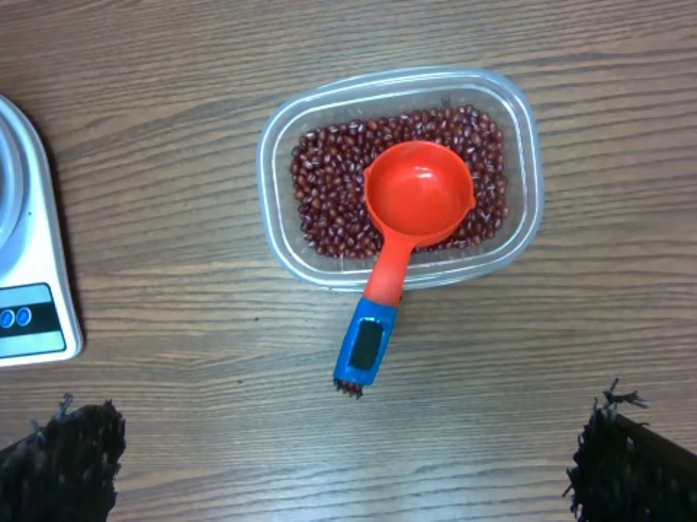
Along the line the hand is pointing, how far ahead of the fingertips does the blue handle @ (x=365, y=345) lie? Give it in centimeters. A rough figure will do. around 14 cm
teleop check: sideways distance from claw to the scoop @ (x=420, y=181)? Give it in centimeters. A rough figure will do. 4 cm to the right
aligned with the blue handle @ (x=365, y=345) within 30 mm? no
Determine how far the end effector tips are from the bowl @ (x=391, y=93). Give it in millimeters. around 216 mm
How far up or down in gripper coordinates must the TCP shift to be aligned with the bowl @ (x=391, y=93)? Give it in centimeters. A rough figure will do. 5 cm up
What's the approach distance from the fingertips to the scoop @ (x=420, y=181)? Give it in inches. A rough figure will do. around 8 in
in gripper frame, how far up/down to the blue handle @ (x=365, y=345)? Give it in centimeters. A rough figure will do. 8 cm down
